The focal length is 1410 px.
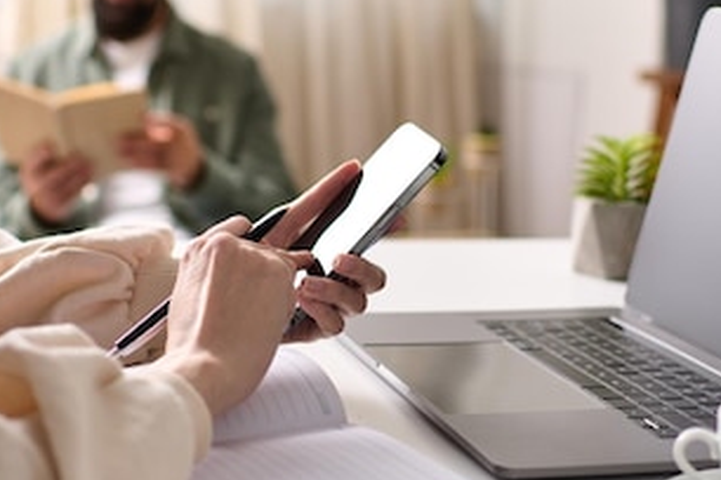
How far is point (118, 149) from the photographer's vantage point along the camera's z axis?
2.36 m

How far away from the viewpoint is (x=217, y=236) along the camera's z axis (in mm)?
907

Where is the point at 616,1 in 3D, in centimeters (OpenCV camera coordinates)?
(60, -56, 334)

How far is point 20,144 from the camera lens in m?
2.28

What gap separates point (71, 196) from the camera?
2.38 meters

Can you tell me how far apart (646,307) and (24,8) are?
7.71ft

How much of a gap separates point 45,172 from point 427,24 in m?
1.59

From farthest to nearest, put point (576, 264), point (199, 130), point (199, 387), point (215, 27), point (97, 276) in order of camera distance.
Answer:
point (215, 27) > point (199, 130) > point (576, 264) > point (97, 276) > point (199, 387)

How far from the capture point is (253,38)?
346cm

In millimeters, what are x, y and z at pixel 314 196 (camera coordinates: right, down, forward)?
(-35, -33, 1073)

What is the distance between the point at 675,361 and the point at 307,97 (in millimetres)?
2615

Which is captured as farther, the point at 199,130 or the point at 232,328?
the point at 199,130

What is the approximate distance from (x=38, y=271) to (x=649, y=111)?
2.39 m

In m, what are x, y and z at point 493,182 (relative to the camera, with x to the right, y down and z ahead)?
(0.35, -0.15, 3.75)

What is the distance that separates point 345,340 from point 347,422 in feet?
0.72

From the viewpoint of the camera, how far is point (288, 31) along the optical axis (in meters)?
3.60

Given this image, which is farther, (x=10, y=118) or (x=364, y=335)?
(x=10, y=118)

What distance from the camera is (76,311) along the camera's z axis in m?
1.05

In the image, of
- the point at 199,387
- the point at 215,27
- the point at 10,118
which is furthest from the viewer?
the point at 215,27

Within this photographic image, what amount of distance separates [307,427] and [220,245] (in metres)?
0.12

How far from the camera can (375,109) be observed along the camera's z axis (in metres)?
3.70

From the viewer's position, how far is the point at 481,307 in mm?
1259

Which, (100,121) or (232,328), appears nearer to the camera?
(232,328)
